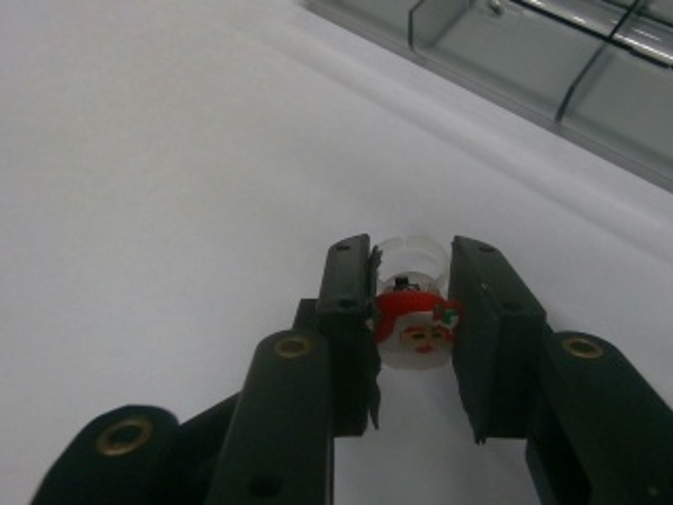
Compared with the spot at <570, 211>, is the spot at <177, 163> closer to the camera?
no
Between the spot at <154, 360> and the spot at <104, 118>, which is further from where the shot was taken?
The spot at <104, 118> is further.
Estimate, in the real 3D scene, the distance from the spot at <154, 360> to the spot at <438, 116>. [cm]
Around 12.6 centimetres.
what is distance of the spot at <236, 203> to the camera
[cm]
I'd say 16.1 centimetres.
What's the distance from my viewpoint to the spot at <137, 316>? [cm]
Around 14.8 centimetres.
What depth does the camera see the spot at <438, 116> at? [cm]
Roughly 16.4 centimetres from the viewpoint.
